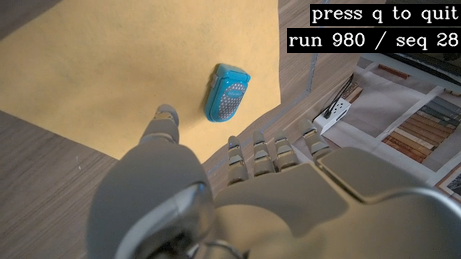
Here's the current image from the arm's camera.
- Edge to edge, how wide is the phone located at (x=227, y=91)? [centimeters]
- 5.5 centimetres
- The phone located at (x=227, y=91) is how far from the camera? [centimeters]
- 24.1 centimetres
